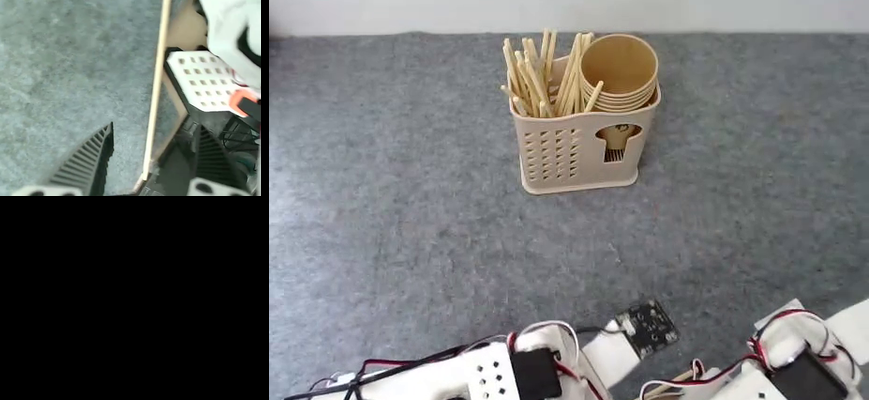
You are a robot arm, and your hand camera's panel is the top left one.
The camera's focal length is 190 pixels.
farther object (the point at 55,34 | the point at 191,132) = the point at 191,132
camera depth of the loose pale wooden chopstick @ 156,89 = 17.2 centimeters
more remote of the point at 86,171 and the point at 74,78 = the point at 74,78
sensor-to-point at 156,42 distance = 16.4 centimeters
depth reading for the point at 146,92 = 17.3 centimeters
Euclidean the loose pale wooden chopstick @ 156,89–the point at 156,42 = 4.1 centimeters
